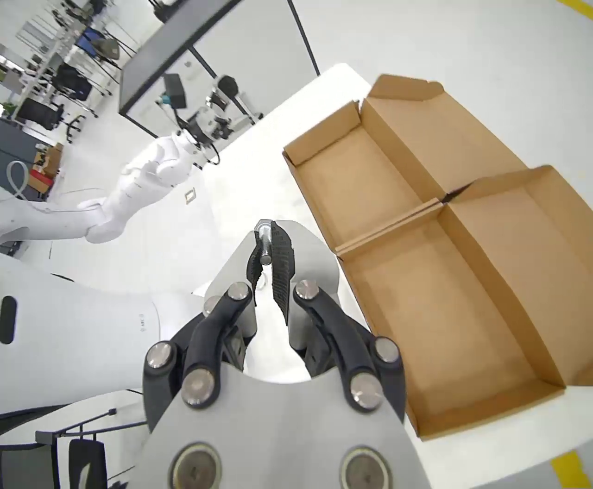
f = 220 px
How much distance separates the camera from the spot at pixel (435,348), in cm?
Roughly 37.9 cm.
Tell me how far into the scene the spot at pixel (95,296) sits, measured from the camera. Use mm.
It's about 441 mm away.
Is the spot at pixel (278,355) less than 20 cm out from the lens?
no
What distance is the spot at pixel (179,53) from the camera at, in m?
It's about 0.760 m away.
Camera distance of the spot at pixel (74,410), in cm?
That's 182.4 cm.
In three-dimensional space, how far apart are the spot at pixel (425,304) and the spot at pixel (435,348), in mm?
Estimated: 78 mm.
